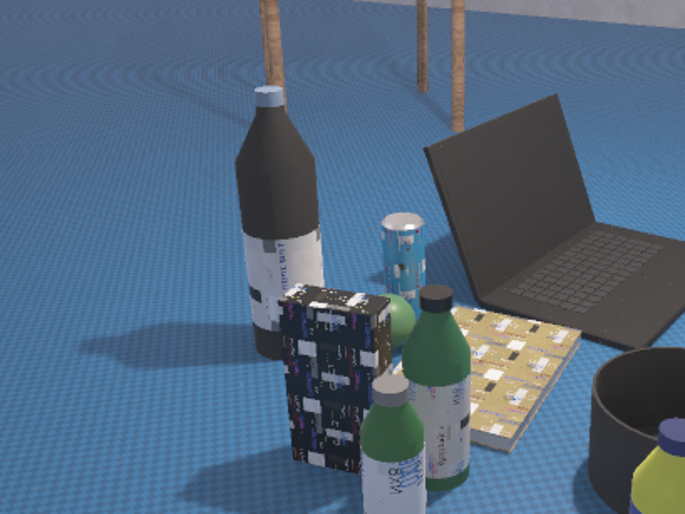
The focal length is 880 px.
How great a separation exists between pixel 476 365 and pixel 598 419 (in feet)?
0.758

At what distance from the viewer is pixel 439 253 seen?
1.313 m

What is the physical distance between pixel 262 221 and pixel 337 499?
0.324 meters

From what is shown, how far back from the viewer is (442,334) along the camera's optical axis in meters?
0.753

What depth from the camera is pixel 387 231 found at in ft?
3.507

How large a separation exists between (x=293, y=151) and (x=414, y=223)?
0.618ft

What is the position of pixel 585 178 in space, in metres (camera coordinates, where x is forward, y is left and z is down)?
(1.598, -0.449, -0.147)

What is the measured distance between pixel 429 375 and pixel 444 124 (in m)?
1.288

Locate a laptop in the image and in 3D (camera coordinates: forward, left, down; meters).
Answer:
(556, 236), at (1.285, -0.319, -0.031)

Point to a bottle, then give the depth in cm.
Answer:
[441,387], 76.0 cm

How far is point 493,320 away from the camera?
1.071 metres

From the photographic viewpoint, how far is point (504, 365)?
97.0 centimetres

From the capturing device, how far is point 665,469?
607 millimetres

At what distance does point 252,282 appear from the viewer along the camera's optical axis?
3.363 ft

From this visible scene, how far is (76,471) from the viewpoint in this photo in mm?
874

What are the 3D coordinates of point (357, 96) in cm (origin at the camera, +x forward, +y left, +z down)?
(224.6, -4.0, -40.6)
